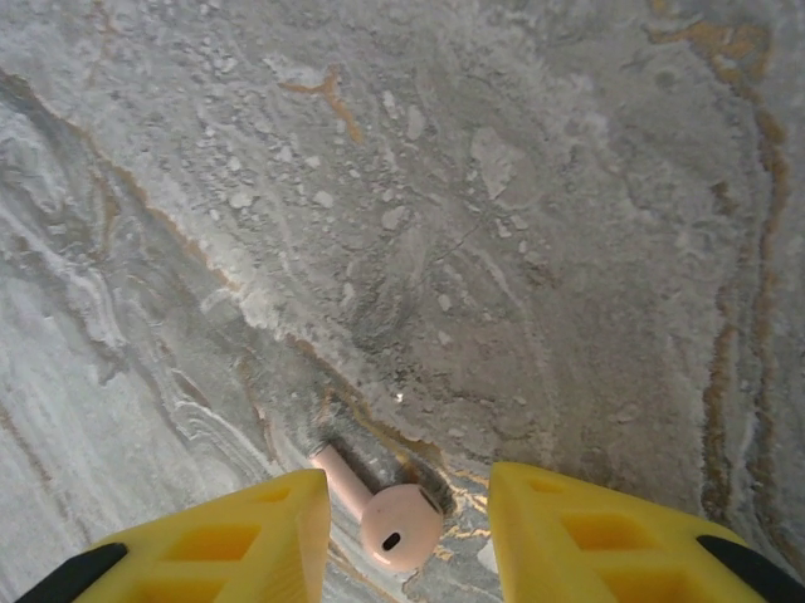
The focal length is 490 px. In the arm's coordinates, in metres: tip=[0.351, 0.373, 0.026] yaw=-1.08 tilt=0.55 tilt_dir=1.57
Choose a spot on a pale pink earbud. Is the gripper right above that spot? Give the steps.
Pale pink earbud: at (400, 520)
Where the gripper would land: (428, 468)
Offset right in the image ~ -0.003 m
Offset up in the image ~ -0.010 m
Image right, in the arm's axes = (cos(yaw), sin(yaw)) = (cos(-1.08), sin(-1.08)) = (0.471, -0.882)
Image up, in the arm's axes = (-sin(yaw), cos(yaw)) = (0.882, 0.471)
Move = offset right * image right + offset up * image up = -0.003 * (0.471, -0.882) + (-0.010) * (0.882, 0.471) = (-0.010, -0.002) m
Goal = tip + move = (0.351, 0.373) + (-0.010, -0.002) = (0.341, 0.371) m
Distance to move = sqrt((-0.010)**2 + (-0.002)**2) = 0.010 m
Lined up (within 0.02 m)? 0.010 < 0.02, so yes
